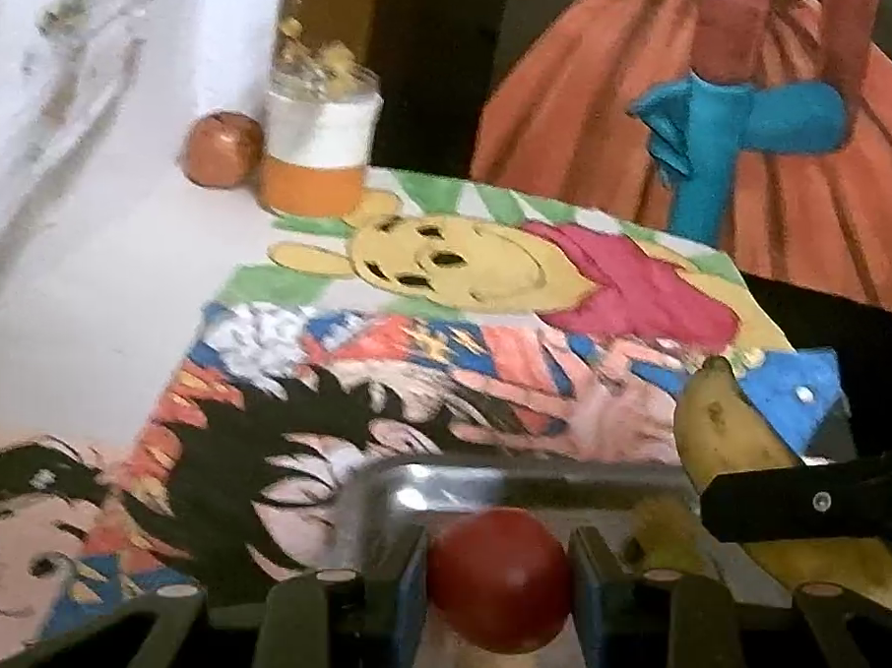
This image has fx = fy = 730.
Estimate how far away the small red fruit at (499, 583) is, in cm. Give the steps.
True size: about 2.8 cm
Edge pixels: (499, 508), (499, 652)
Apparent size = 652 - 508 = 144 px
Depth = focal length * true size / apparent size = 730 * 2.8 / 144 = 14.2 cm
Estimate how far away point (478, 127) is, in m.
0.792
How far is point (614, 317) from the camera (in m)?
0.456
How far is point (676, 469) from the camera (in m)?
0.333
